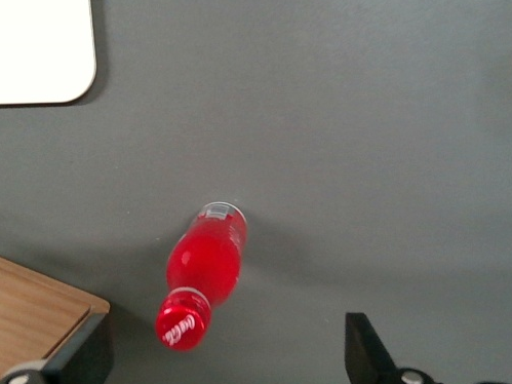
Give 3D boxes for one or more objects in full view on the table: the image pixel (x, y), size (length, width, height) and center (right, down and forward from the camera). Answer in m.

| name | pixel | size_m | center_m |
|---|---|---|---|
| red plastic bottle | [203, 268] | [0.050, 0.041, 0.184] | [-0.034, 0.044, 0.296] |

